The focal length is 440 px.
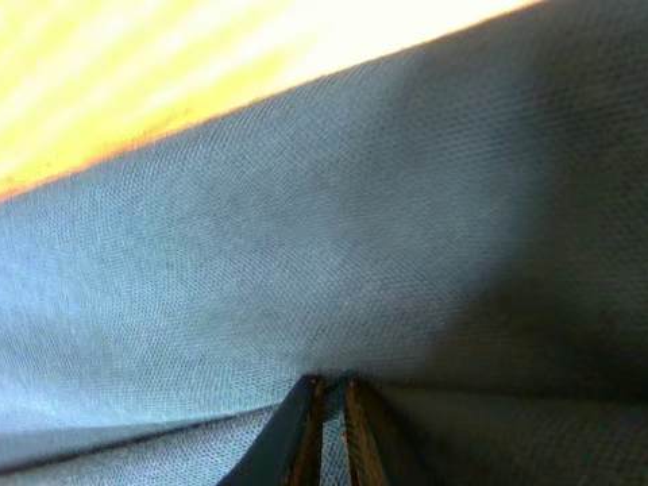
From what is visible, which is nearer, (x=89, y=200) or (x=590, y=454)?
(x=590, y=454)

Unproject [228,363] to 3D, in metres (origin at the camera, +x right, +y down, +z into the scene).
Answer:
(-0.021, 0.026, 0.096)

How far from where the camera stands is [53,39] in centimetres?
10.2

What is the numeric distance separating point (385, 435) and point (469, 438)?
0.018m

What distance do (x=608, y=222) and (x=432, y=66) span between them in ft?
0.117

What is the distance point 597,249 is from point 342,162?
0.141 feet

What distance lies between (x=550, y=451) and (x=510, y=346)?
0.055 feet

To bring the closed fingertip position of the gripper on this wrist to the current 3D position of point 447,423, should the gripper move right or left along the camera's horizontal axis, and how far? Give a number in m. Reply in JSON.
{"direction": "right", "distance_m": 0.019}

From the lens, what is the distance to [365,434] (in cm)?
7.0

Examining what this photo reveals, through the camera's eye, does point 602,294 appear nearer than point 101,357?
Yes

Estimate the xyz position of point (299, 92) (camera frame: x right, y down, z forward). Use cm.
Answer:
(-0.4, -2.7, 8.0)

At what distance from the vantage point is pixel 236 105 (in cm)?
8.9

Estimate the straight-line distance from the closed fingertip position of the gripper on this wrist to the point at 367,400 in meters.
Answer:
0.017

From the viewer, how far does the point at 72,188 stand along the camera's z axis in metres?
0.106

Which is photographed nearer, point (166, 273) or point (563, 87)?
point (563, 87)

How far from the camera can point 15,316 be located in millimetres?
122

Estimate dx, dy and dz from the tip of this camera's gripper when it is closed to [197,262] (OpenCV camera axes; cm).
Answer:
(-2.9, -3.0, 0.0)

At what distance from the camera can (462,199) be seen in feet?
0.235

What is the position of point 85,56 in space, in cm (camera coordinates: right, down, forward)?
(-5.4, -4.2, 9.9)

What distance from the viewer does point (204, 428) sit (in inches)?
4.10

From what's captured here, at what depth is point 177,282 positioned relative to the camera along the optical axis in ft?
0.323

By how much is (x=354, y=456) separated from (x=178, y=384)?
46 mm

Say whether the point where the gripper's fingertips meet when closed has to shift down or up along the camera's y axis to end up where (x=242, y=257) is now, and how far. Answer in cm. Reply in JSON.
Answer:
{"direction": "up", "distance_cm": 3.2}

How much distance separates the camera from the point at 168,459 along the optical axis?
0.107 meters
